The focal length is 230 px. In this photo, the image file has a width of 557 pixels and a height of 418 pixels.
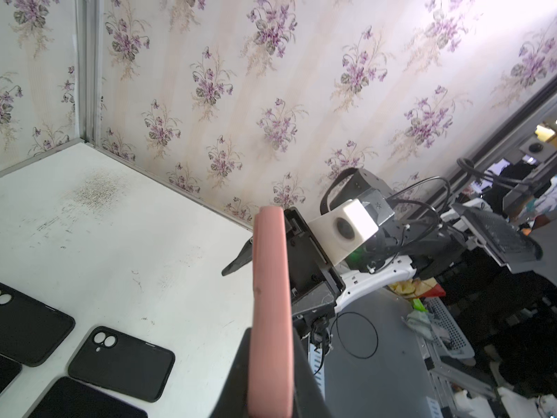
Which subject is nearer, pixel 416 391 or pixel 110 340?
pixel 110 340

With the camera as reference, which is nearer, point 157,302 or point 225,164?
point 157,302

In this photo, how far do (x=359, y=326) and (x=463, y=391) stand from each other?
0.375 meters

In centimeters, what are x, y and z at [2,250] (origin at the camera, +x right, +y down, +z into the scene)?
(-51.3, 7.2, 41.9)

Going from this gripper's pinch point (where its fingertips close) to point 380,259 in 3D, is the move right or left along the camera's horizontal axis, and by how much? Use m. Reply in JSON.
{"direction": "right", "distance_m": 0.153}

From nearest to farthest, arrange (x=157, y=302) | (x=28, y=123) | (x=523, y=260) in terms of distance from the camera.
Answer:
1. (x=157, y=302)
2. (x=28, y=123)
3. (x=523, y=260)

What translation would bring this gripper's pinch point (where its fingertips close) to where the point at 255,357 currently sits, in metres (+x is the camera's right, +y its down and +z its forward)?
(-0.002, -0.014, -0.033)

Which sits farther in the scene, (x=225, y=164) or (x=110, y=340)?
(x=225, y=164)

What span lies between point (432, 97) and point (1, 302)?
95.0 cm

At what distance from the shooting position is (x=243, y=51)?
587mm

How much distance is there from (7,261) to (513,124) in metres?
1.103

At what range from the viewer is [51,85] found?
1.881 ft

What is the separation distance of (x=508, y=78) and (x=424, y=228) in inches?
16.41

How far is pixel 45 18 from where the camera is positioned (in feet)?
1.620

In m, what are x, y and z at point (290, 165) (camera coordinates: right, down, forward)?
(0.037, -0.126, 0.736)

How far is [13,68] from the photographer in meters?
0.482

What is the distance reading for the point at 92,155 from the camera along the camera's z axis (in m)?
0.667

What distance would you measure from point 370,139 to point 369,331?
529 mm

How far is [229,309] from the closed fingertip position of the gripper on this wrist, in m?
0.507

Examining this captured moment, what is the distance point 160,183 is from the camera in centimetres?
72.3

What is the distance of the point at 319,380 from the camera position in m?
0.544

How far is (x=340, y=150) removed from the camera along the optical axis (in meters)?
0.690

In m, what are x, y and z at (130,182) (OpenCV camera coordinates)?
(-0.431, -0.071, 0.665)

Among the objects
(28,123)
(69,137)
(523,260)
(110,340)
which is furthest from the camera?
(69,137)

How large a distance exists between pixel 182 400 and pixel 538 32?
3.163 ft

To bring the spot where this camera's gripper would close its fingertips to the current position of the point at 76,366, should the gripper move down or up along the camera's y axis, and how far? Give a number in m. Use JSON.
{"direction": "down", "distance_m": 0.184}

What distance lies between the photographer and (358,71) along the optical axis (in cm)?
58.2
